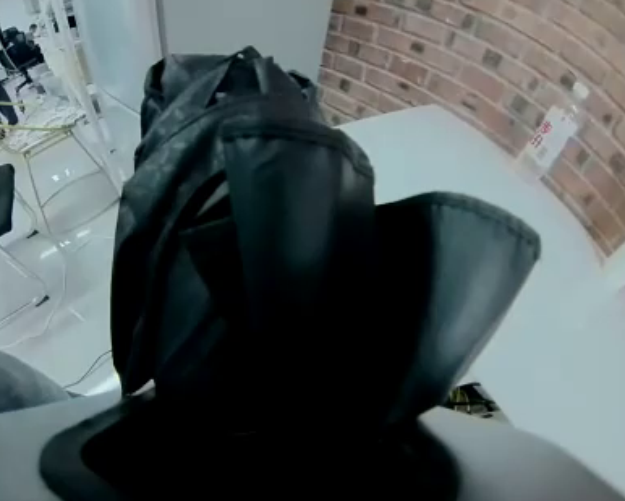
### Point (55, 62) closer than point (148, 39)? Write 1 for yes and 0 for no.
0

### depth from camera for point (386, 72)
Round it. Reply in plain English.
Roughly 61 centimetres from the viewpoint.

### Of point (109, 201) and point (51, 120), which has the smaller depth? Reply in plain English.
point (51, 120)

